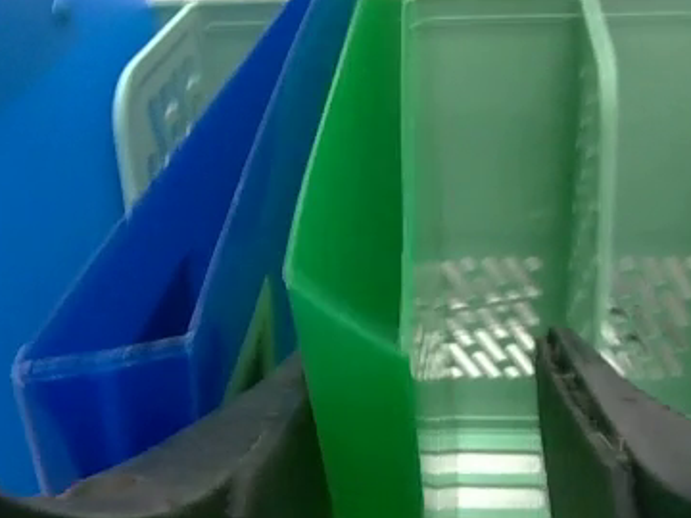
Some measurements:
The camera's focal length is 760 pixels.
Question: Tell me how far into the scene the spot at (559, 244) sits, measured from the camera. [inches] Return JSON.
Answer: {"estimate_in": 14.2}

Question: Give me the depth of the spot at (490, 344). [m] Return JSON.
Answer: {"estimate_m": 0.417}

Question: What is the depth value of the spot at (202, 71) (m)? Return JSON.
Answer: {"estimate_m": 0.338}

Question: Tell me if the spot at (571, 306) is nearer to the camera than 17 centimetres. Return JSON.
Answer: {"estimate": false}

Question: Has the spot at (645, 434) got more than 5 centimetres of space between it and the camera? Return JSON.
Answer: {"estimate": true}

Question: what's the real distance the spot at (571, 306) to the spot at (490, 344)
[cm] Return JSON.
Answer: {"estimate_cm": 6.0}

